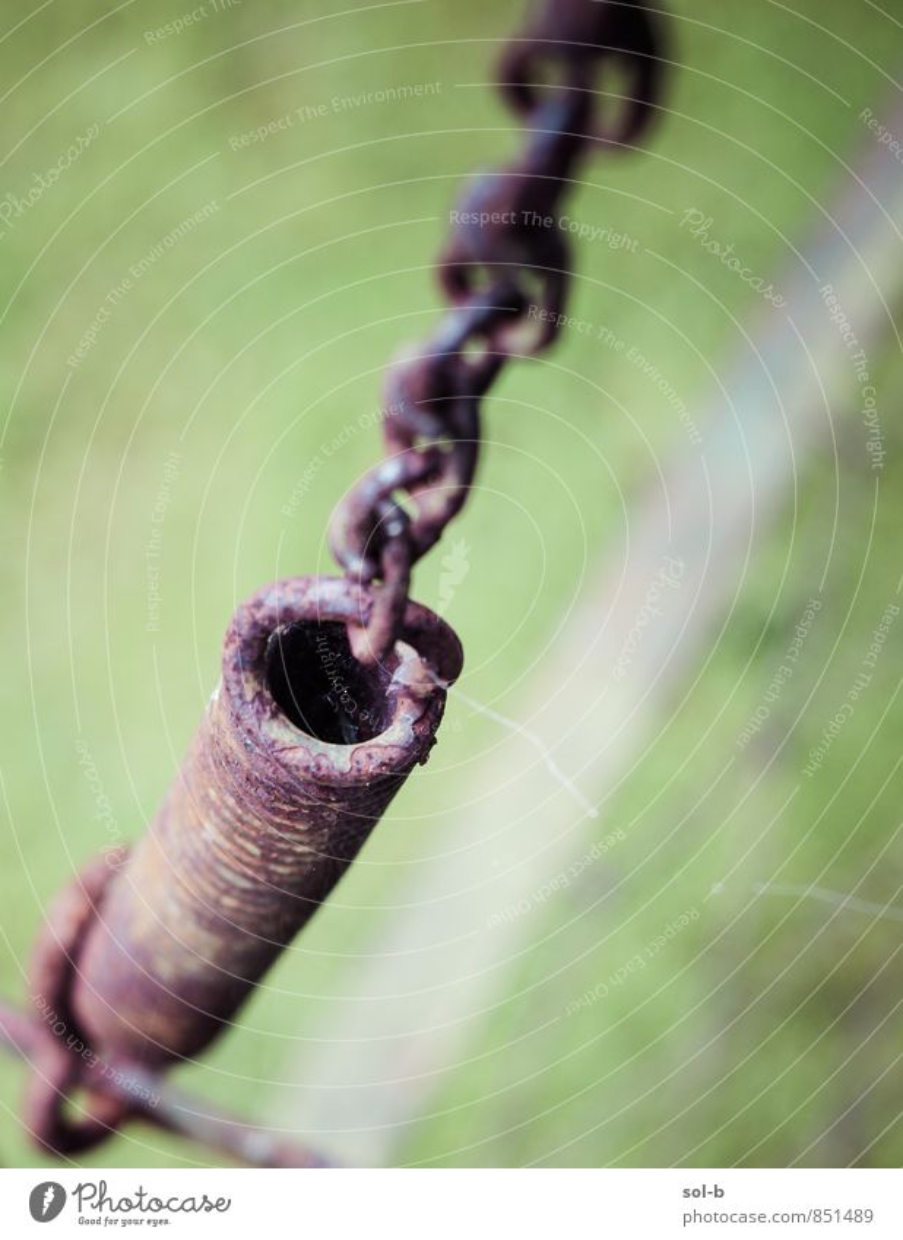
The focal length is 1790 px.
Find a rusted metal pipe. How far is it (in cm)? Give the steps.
Pixel: (259, 814)
Edge pixels: (110, 1055), (412, 603)
Apparent size = √((412 − 110)² + (1055 − 603)²) = 544 px
True size ≈ 7.5 cm
Depth = focal length × true size ÷ apparent size = 1790 × 7.5 ÷ 544 = 24.7 cm
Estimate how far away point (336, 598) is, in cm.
23.2
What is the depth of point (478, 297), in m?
0.226
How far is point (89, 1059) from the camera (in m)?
0.295
